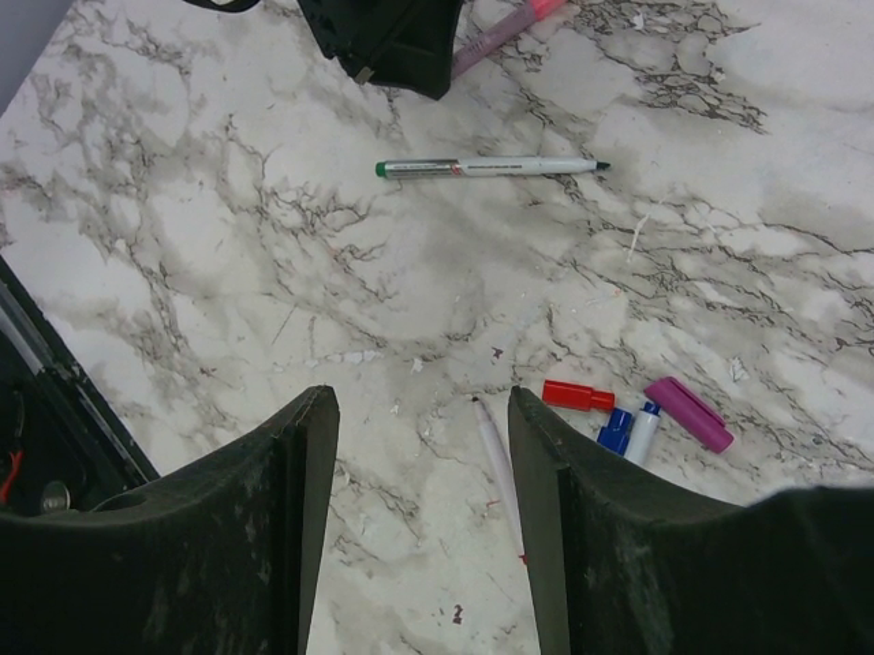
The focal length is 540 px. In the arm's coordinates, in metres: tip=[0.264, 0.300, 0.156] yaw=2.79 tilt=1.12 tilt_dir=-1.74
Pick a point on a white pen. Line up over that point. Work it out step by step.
White pen: at (478, 167)
Going straight down, the gripper lands at: (526, 422)
Gap right in the image ≈ -0.017 m
Gap up in the image ≈ 0.141 m
Image right, in the arm's axes = (cos(yaw), sin(yaw)) = (cos(2.79), sin(2.79)) = (-0.939, 0.344)
Image up, in the arm's axes = (-sin(yaw), cos(yaw)) = (-0.344, -0.939)
Move = gap right · image right + gap up · image up = -0.017 · (-0.939, 0.344) + 0.141 · (-0.344, -0.939) = (-0.033, -0.138) m
Target = tip + move = (0.264, 0.300) + (-0.033, -0.138) = (0.231, 0.162) m
Distance to move = √((-0.033)² + (-0.138)²) = 0.142 m
Lined up to begin with (within 0.02 m)? 0.142 ≥ 0.02, so no
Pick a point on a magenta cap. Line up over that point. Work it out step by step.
Magenta cap: at (669, 392)
Going straight down, the gripper lands at: (526, 422)
Gap right in the image ≈ 0.069 m
Gap up in the image ≈ 0.012 m
Image right, in the arm's axes = (cos(yaw), sin(yaw)) = (cos(2.79), sin(2.79)) = (-0.939, 0.344)
Image up, in the arm's axes = (-sin(yaw), cos(yaw)) = (-0.344, -0.939)
Move = gap right · image right + gap up · image up = 0.069 · (-0.939, 0.344) + 0.012 · (-0.344, -0.939) = (-0.069, 0.012) m
Target = tip + move = (0.264, 0.300) + (-0.069, 0.012) = (0.195, 0.312) m
Distance to move = √((-0.069)² + 0.012²) = 0.070 m
Lined up to begin with (within 0.02 m)? 0.070 ≥ 0.02, so no
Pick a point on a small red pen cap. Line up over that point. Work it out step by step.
Small red pen cap: at (560, 395)
Going straight down, the gripper lands at: (526, 422)
Gap right in the image ≈ 0.020 m
Gap up in the image ≈ 0.013 m
Image right, in the arm's axes = (cos(yaw), sin(yaw)) = (cos(2.79), sin(2.79)) = (-0.939, 0.344)
Image up, in the arm's axes = (-sin(yaw), cos(yaw)) = (-0.344, -0.939)
Move = gap right · image right + gap up · image up = 0.020 · (-0.939, 0.344) + 0.013 · (-0.344, -0.939) = (-0.023, -0.005) m
Target = tip + move = (0.264, 0.300) + (-0.023, -0.005) = (0.241, 0.295) m
Distance to move = √((-0.023)² + (-0.005)²) = 0.024 m
Lined up to begin with (within 0.02 m)? 0.024 ≥ 0.02, so no
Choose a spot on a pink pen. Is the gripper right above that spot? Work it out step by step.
Pink pen: at (474, 55)
Going straight down, the gripper lands at: (526, 422)
Gap right in the image ≈ -0.018 m
Gap up in the image ≈ 0.214 m
Image right, in the arm's axes = (cos(yaw), sin(yaw)) = (cos(2.79), sin(2.79)) = (-0.939, 0.344)
Image up, in the arm's axes = (-sin(yaw), cos(yaw)) = (-0.344, -0.939)
Move = gap right · image right + gap up · image up = -0.018 · (-0.939, 0.344) + 0.214 · (-0.344, -0.939) = (-0.057, -0.207) m
Target = tip + move = (0.264, 0.300) + (-0.057, -0.207) = (0.207, 0.093) m
Distance to move = √((-0.057)² + (-0.207)²) = 0.215 m
Lined up (within 0.02 m)? 0.215 ≥ 0.02, so no
